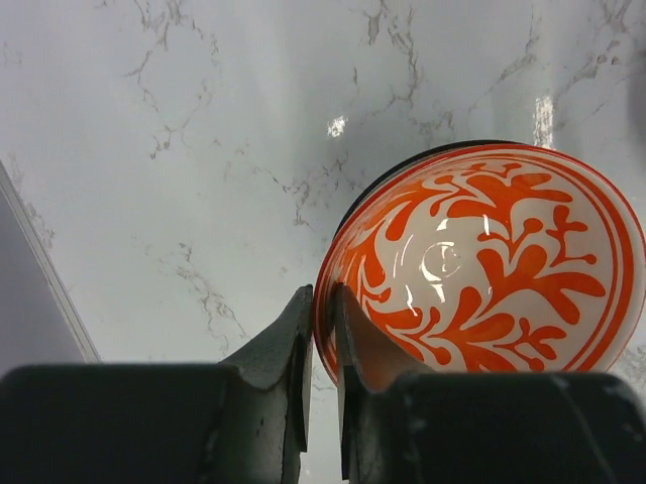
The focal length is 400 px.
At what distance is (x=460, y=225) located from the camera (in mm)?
155

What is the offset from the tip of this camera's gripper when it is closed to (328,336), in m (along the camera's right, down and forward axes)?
(0.002, 0.012, -0.018)

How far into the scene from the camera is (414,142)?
191mm

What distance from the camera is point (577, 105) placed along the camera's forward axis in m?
0.18

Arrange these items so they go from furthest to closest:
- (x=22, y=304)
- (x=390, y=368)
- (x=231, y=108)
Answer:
1. (x=22, y=304)
2. (x=231, y=108)
3. (x=390, y=368)

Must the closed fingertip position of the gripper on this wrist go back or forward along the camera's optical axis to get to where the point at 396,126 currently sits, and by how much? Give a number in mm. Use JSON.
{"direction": "forward", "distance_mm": 41}

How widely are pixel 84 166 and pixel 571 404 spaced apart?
24.9 cm

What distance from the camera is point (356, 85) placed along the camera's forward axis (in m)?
0.19

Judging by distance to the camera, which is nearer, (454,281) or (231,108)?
(454,281)

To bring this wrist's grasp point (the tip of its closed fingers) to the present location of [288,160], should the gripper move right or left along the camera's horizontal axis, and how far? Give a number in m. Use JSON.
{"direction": "left", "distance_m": 0.019}

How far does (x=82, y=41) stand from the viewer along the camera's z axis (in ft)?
0.64

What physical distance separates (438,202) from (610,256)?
62mm

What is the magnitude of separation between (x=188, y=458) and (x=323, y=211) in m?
0.18

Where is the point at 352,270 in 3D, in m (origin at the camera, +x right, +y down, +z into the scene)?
(0.009, 0.011, 0.152)

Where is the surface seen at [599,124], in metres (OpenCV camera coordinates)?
(0.123, -0.054, 0.178)

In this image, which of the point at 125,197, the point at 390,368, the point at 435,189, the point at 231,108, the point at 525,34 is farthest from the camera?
the point at 125,197

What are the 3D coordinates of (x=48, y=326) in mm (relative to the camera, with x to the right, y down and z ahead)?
(-196, 58, 274)

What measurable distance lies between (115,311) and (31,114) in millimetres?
122

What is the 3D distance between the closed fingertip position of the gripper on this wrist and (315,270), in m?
0.07

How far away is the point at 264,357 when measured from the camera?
81 mm

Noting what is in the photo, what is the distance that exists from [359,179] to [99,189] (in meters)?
0.15

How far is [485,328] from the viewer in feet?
0.52

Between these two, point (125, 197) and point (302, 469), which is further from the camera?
point (302, 469)

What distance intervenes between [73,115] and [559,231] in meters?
0.24

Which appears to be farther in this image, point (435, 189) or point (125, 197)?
point (125, 197)

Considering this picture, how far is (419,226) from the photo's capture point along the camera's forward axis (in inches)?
6.17

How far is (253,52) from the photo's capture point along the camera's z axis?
0.612 ft
